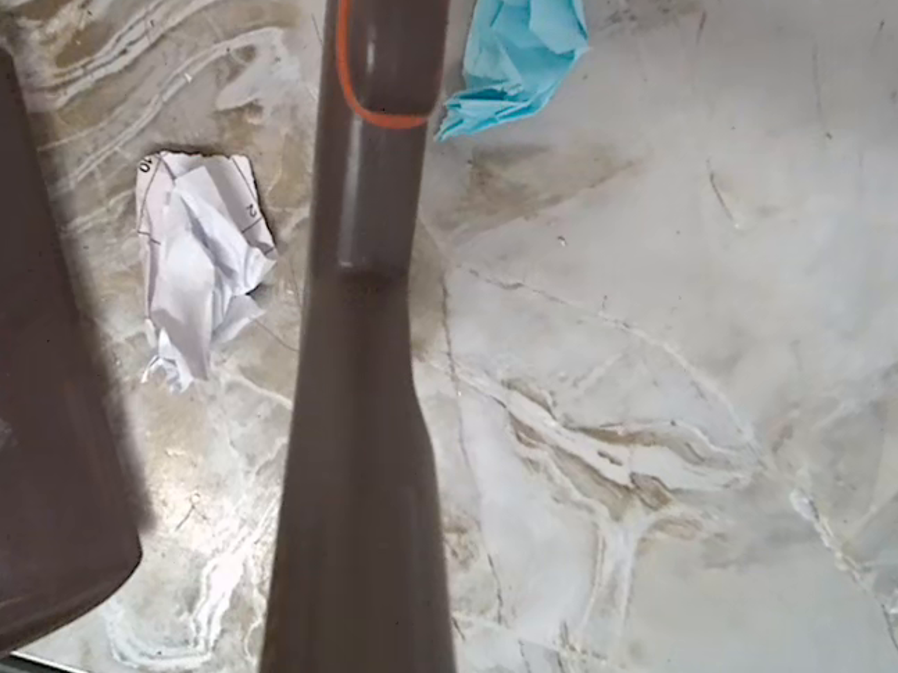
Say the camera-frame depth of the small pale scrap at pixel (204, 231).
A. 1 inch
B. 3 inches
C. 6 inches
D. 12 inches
D. 12 inches
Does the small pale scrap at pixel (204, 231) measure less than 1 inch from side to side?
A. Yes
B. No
B. No
